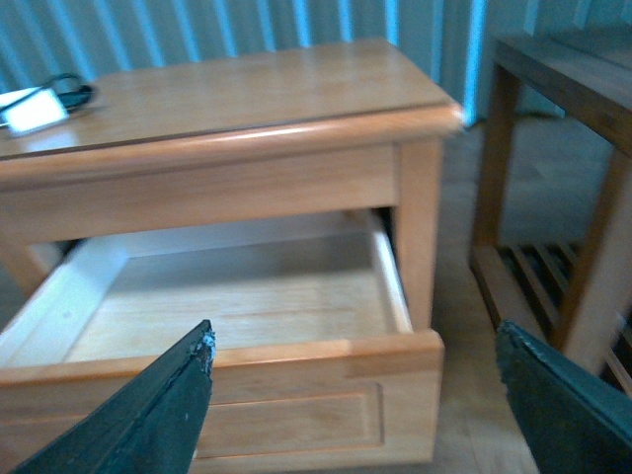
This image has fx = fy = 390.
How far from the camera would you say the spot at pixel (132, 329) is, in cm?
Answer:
42.7 centimetres
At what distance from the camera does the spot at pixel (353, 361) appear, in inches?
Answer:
9.5 inches
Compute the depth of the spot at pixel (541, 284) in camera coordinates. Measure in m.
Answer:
0.745 metres
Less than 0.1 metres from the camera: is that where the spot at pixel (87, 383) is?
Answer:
no
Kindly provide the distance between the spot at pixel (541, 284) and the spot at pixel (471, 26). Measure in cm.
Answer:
104.2 centimetres
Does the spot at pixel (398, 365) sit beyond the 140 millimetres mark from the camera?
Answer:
yes
